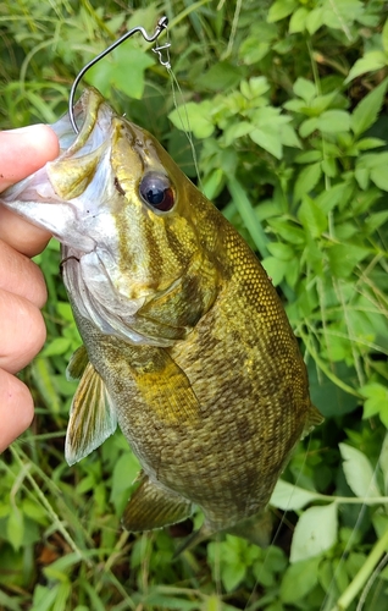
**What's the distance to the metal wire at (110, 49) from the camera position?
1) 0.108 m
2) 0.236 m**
2

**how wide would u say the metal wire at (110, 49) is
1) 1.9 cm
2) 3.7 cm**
1

